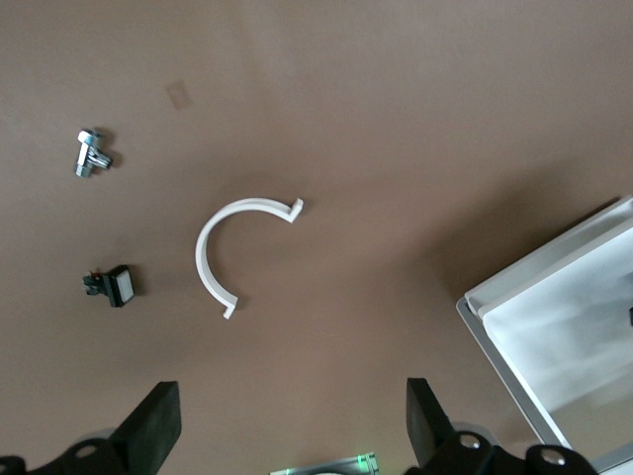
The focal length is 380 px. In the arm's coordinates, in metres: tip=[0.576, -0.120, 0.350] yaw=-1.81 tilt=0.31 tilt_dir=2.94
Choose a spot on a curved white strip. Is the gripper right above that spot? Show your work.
Curved white strip: pixel (264, 205)
Where the gripper would land: (307, 183)
Error right in the image ≈ -0.055 m
Error up in the image ≈ -0.024 m
Image right, in the arm's axes = (cos(yaw), sin(yaw)) = (cos(-1.81), sin(-1.81)) = (-0.237, -0.972)
Image up, in the arm's axes = (-sin(yaw), cos(yaw)) = (0.972, -0.237)
Move = error right × image right + error up × image up = -0.055 × (-0.237, -0.972) + (-0.024) × (0.972, -0.237) = (-0.010, 0.059) m
Target = tip + move = (0.576, -0.120) + (-0.010, 0.059) = (0.566, -0.061) m
Length of the move = √((-0.010)² + 0.059²) = 0.060 m
Lined up (within 0.02 m)? 0.060 ≥ 0.02, so no
